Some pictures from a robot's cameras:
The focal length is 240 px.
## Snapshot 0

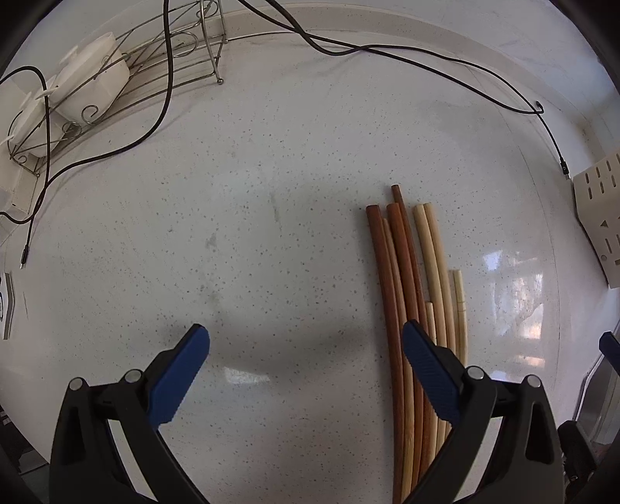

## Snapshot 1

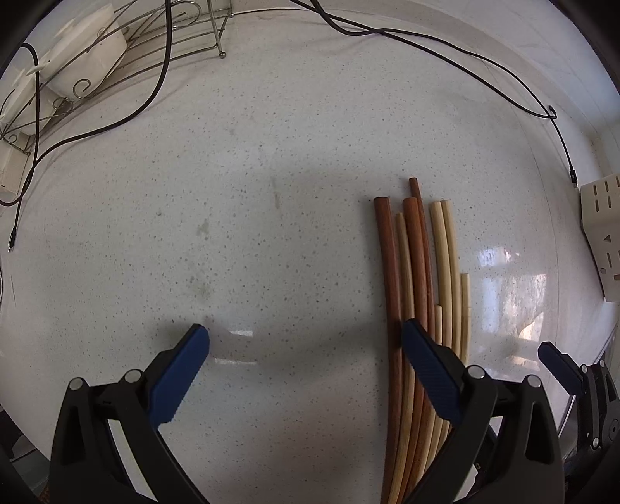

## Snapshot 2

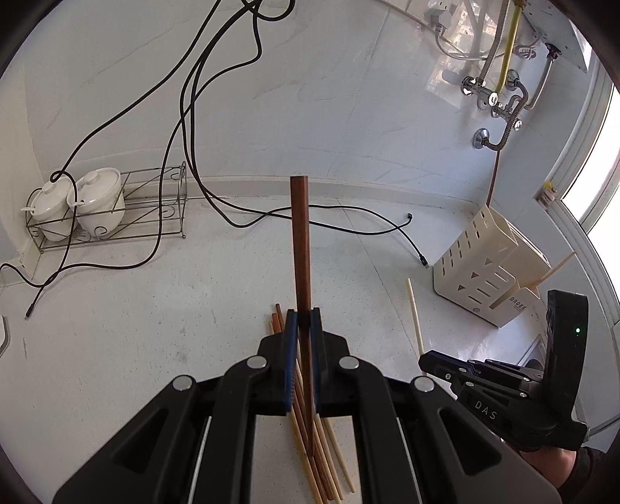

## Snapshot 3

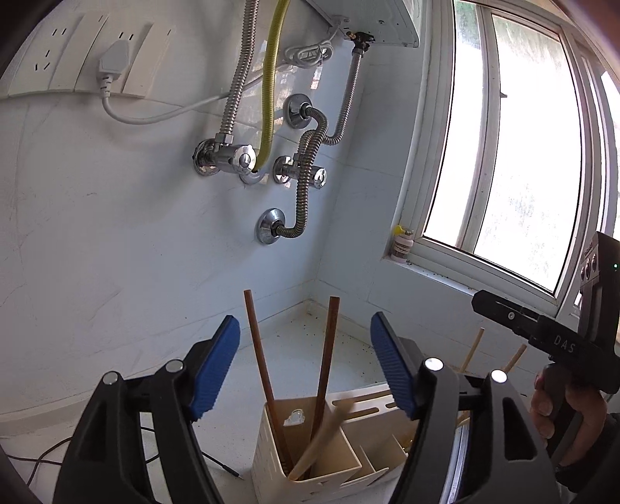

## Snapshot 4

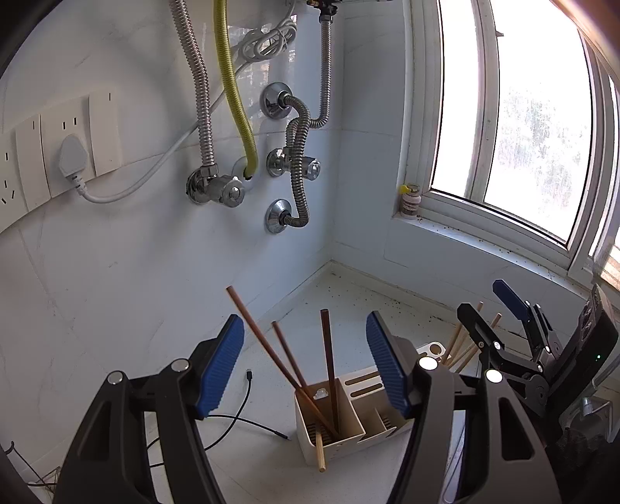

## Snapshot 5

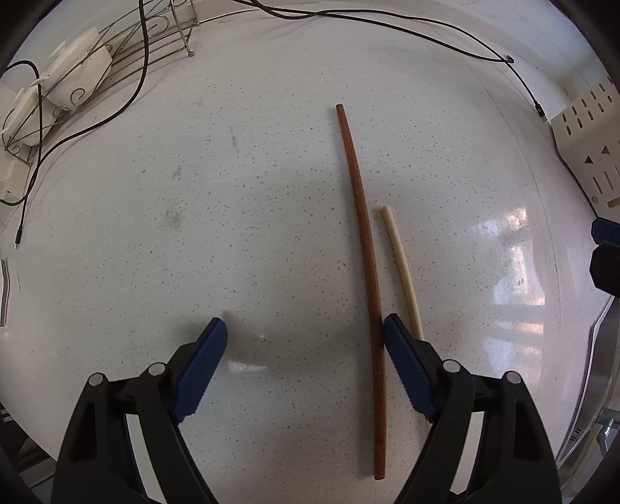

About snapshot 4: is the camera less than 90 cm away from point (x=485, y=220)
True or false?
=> True.
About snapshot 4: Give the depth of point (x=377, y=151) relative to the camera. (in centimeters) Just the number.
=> 47.3
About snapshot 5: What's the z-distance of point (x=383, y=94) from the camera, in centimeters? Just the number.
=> 13.9
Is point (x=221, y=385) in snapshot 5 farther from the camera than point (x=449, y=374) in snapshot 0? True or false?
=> True.
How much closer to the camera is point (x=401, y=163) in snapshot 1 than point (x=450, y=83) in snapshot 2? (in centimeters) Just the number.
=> 17.8
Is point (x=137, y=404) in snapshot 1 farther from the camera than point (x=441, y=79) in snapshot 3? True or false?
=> False.
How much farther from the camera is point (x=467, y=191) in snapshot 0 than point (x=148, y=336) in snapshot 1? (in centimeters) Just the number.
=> 3.0
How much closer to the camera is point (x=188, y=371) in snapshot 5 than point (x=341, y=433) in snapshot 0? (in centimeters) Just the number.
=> 4.6
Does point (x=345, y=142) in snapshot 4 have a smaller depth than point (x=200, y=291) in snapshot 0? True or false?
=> False.
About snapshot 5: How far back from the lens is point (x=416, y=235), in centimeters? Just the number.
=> 12.6
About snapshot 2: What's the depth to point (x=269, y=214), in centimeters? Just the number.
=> 40.1
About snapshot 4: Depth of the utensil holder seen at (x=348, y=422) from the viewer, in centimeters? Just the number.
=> 23.2
